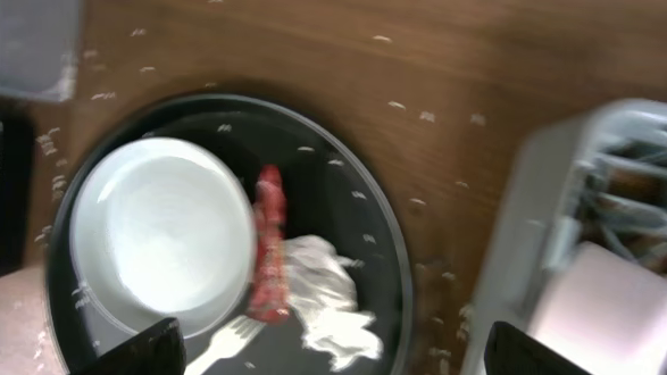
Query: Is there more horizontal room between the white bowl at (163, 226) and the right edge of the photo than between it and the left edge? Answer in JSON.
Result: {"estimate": "yes"}
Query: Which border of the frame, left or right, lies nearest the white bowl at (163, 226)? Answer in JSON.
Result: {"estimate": "left"}
